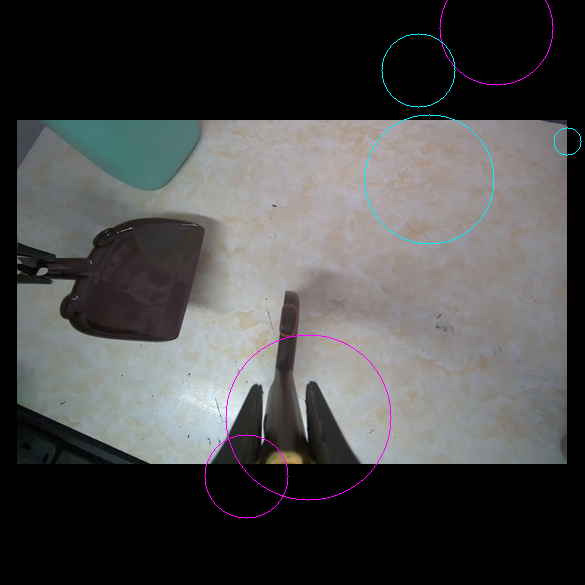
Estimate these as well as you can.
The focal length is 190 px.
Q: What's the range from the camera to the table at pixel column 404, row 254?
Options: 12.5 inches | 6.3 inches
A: 12.5 inches
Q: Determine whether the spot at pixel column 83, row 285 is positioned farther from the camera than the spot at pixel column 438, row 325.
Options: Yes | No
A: No
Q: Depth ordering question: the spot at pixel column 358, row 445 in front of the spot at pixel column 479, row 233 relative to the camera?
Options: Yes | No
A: Yes
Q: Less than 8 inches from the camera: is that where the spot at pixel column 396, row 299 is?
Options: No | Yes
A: No
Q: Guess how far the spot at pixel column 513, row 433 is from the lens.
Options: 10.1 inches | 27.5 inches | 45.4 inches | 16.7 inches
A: 10.1 inches
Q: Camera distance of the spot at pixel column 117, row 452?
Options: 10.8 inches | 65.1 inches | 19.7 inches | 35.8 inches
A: 10.8 inches
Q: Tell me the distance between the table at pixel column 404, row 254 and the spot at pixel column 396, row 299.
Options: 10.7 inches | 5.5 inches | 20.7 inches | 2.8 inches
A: 2.8 inches
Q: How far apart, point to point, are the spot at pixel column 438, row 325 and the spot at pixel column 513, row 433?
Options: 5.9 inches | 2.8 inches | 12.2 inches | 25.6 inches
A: 5.9 inches
